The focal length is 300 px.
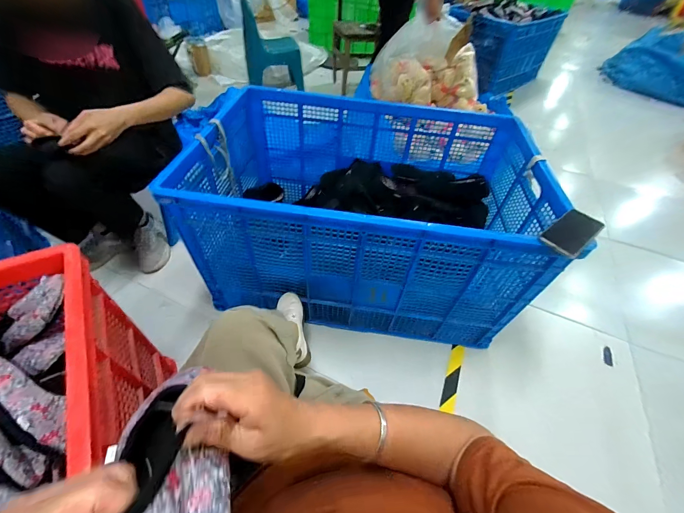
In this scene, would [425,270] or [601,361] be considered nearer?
[425,270]

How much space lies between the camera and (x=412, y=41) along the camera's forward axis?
188.6cm

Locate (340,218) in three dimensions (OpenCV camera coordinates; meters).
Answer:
(-0.004, -0.089, 0.688)

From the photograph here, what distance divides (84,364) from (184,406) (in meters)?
0.33

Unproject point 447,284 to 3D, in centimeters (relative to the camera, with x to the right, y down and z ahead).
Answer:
(29.9, 7.9, 83.9)

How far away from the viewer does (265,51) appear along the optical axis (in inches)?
93.78

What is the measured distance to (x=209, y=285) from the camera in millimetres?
972

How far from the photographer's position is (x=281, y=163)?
1.35m

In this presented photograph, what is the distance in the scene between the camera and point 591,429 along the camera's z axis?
3.611 ft

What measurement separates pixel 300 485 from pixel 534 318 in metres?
1.27

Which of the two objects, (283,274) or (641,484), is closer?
(283,274)

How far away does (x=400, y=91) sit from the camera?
1.72 meters

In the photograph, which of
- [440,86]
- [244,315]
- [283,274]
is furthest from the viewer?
[440,86]

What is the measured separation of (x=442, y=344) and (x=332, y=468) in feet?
2.62

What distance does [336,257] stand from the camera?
2.662 feet

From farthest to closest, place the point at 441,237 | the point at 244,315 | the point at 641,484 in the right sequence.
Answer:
1. the point at 641,484
2. the point at 441,237
3. the point at 244,315

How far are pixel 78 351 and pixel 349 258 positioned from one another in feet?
1.85

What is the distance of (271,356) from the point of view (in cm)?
43.9

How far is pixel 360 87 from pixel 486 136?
1.20 metres

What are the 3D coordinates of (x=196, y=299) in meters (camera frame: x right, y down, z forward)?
(-0.540, 0.161, 1.102)

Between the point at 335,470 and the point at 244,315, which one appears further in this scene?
the point at 244,315

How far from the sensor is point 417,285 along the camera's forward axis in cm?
84.7

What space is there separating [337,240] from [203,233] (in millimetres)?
359
